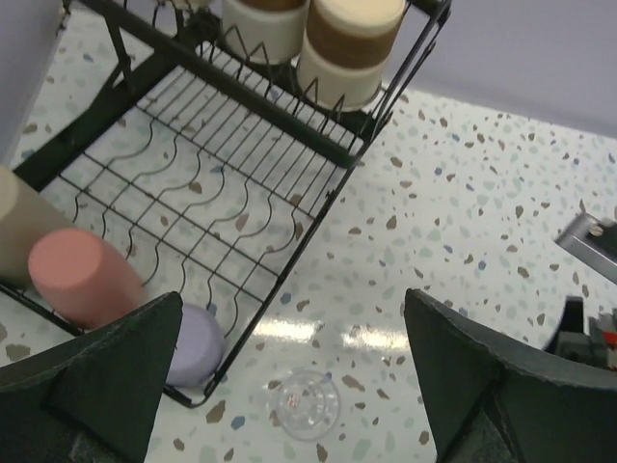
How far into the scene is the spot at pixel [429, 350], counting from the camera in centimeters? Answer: 11.7 cm
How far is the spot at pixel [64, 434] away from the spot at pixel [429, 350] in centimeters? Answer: 9.6 cm
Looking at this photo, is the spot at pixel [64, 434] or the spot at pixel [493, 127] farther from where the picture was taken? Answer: The spot at pixel [493, 127]
